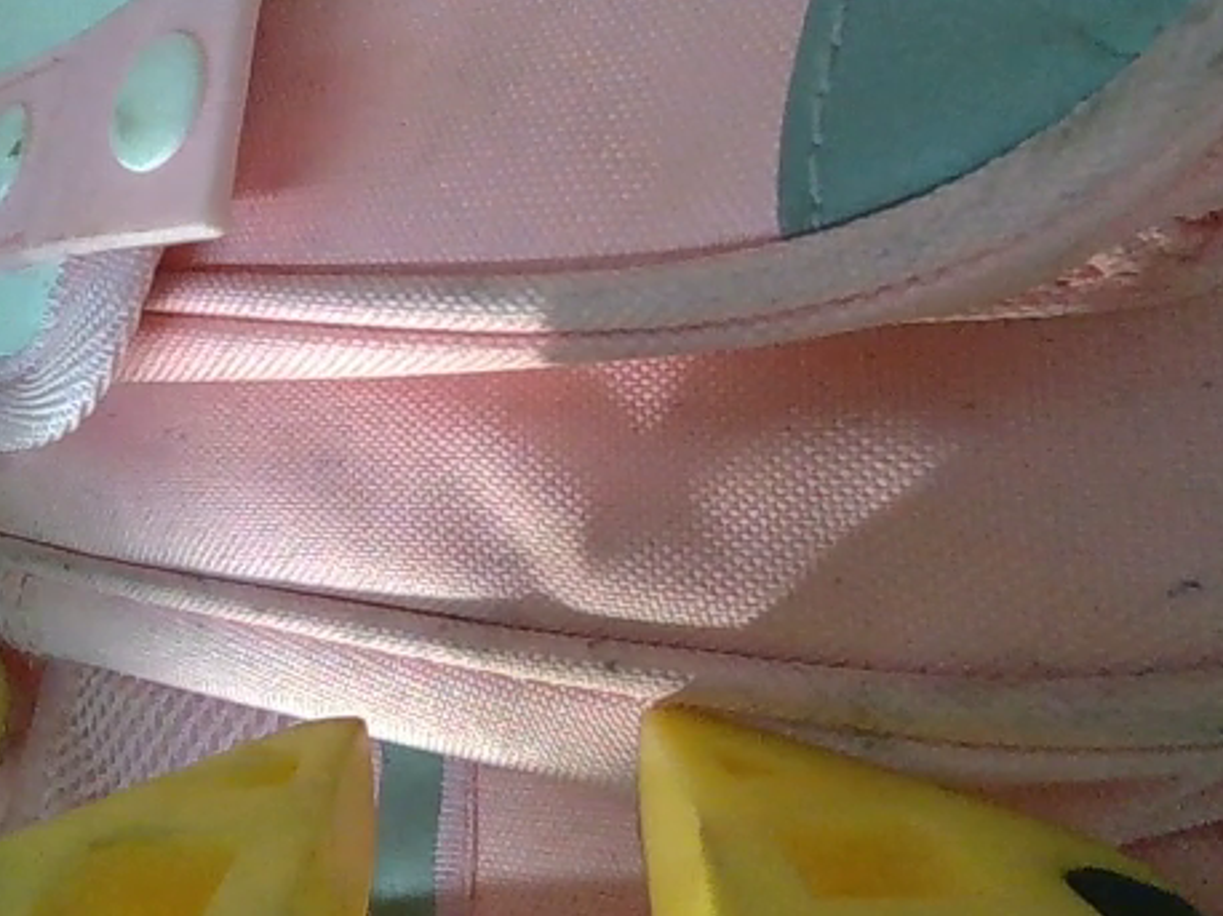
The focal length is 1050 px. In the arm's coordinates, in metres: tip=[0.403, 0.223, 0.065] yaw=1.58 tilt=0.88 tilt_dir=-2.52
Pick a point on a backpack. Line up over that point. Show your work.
Backpack: at (572, 479)
Where the gripper would land: (532, 763)
Error right in the picture ≈ 0.010 m
Error up in the picture ≈ 0.025 m
Picture right, in the arm's axes = (cos(yaw), sin(yaw)) = (cos(1.58), sin(1.58)) = (-0.009, 1.000)
Picture up, in the arm's axes = (-sin(yaw), cos(yaw)) = (-1.000, -0.009)
Move = error right · picture right + error up · picture up = 0.010 · (-0.009, 1.000) + 0.025 · (-1.000, -0.009) = (-0.025, 0.010) m
Target = tip + move = (0.403, 0.223) + (-0.025, 0.010) = (0.378, 0.233) m
Distance to move = √((-0.025)² + 0.010²) = 0.027 m
Lined up to begin with (within 0.02 m)? 0.027 ≥ 0.02, so no
